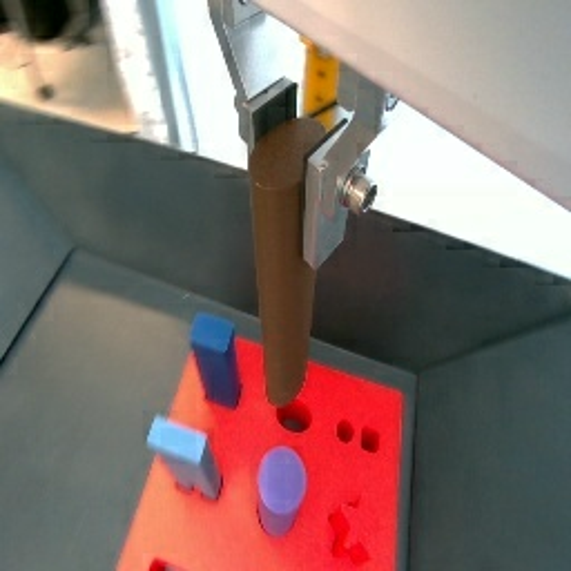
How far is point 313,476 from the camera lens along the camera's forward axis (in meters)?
0.331

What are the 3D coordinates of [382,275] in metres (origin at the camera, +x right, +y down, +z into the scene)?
(0.112, -0.008, 0.378)

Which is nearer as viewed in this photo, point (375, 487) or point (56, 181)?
point (375, 487)

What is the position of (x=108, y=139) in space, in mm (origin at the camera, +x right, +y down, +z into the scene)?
(-193, -123, 389)

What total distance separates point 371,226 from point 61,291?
40.6 cm

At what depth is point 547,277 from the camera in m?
0.326

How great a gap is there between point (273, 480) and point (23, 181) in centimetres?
45.4

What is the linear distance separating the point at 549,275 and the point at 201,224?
361 millimetres

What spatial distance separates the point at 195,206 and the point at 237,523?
25.5cm

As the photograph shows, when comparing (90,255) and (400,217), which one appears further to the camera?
(90,255)

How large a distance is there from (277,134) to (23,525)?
402 millimetres

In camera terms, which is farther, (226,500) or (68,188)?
(68,188)

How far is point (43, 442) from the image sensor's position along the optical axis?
1.252 feet

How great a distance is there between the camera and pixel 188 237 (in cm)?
42.9

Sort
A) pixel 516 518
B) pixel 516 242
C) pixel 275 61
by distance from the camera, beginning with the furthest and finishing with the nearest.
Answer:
pixel 516 242
pixel 516 518
pixel 275 61

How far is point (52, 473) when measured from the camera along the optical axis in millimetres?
368

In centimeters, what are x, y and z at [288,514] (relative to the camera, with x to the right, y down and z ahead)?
(0.6, 11.3, 22.8)

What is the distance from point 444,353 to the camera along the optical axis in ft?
1.331

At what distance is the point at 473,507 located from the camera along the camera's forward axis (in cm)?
32.1

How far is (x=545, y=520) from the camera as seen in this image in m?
0.280

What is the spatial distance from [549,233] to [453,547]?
247 millimetres

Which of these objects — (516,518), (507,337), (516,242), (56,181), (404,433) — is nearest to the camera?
(516,518)

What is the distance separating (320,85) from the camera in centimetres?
34.1
